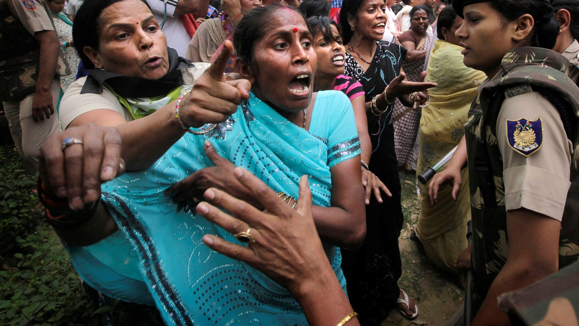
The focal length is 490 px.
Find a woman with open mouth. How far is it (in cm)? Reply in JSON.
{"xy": [379, 103], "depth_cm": 197.8}
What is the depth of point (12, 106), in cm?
257.6
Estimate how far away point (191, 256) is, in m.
1.174
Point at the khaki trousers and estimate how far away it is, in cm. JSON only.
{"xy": [31, 128], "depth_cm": 250.7}
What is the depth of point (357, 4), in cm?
233.8
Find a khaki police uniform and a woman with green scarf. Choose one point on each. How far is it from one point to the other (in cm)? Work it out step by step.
Khaki police uniform: pixel (23, 106), depth ≈ 251.0 cm
Woman with green scarf: pixel (440, 142), depth ≈ 253.1 cm
Difference across the image ≈ 216.2 cm
Depth difference = 253.1 − 251.0 = 2.1 cm
Straight-line distance = √(difference across the image² + depth difference²) = √(216.2² + 2.1²) = 216.2 cm
